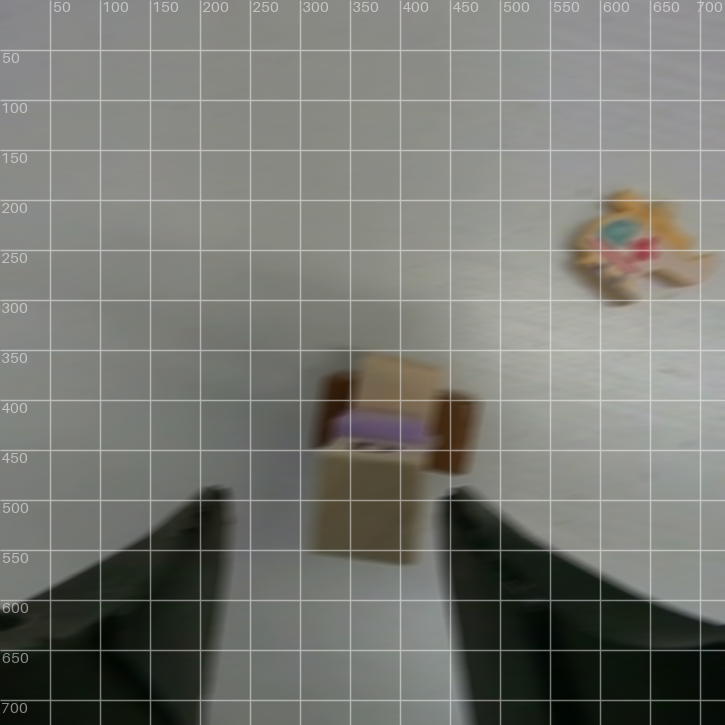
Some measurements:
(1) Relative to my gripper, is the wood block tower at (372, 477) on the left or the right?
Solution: right
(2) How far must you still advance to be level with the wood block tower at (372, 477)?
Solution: approx. 23 mm
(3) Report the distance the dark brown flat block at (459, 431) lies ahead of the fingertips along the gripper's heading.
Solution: approx. 72 mm
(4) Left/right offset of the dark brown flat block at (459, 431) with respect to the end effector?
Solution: right 47 mm
